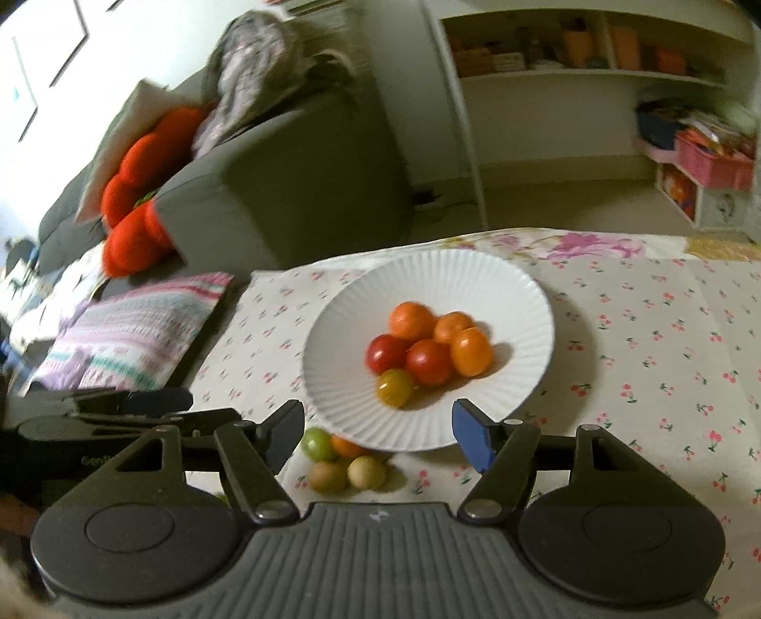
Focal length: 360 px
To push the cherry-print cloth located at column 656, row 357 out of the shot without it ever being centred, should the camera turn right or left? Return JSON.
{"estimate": "left"}
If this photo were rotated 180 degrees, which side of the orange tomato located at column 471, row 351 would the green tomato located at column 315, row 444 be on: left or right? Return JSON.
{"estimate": "right"}
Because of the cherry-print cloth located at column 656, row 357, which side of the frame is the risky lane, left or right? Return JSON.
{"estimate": "right"}
